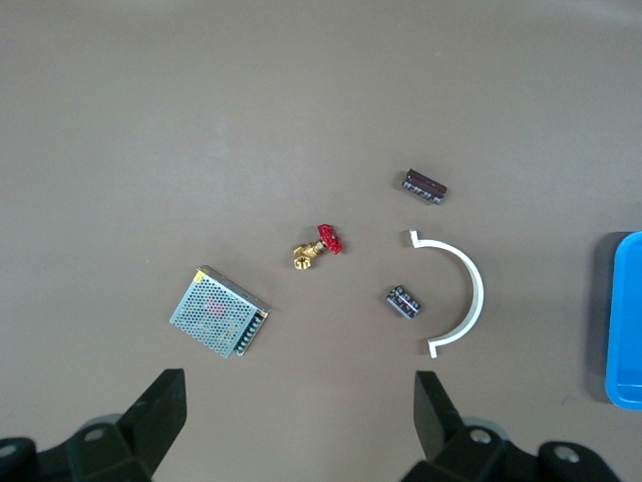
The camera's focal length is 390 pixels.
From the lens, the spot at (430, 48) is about 22.6 inches away.
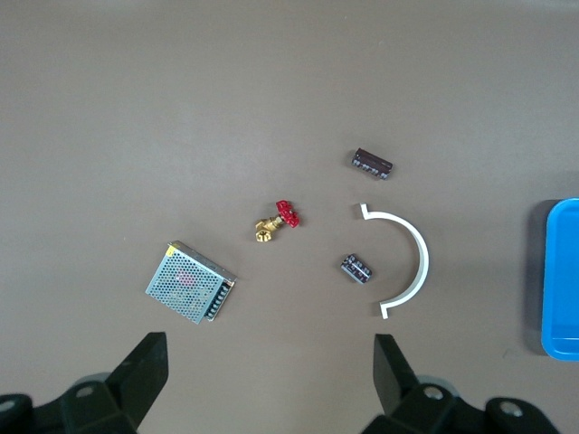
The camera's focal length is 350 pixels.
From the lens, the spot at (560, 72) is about 21.6 inches away.
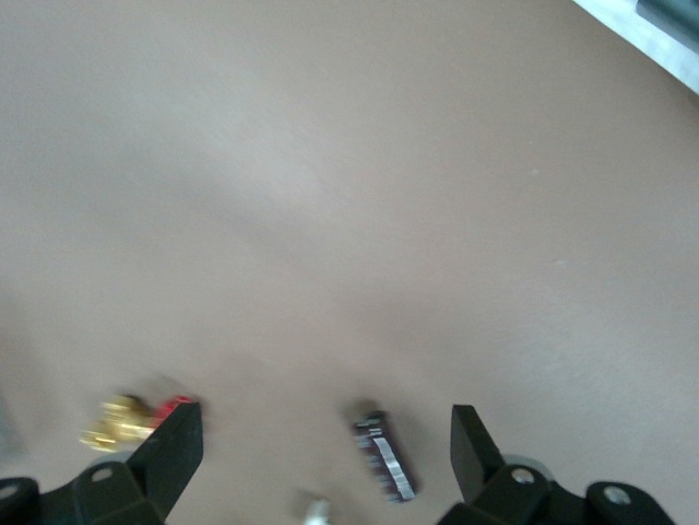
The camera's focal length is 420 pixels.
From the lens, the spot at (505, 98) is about 12.5 inches away.
